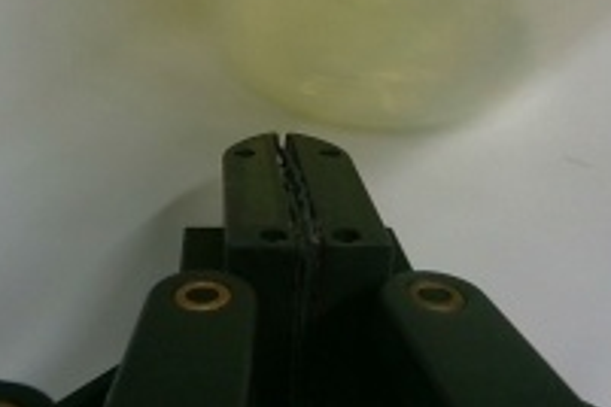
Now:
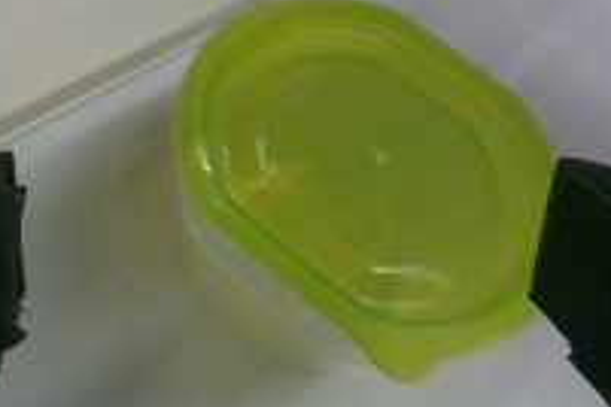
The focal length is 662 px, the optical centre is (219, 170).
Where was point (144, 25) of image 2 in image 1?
out of view
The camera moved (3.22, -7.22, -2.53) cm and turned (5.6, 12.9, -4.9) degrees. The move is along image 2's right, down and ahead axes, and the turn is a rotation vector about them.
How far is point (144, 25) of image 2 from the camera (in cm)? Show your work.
In image 1: out of view, so can't triangulate
Estimated depth ≈ 23.6 cm
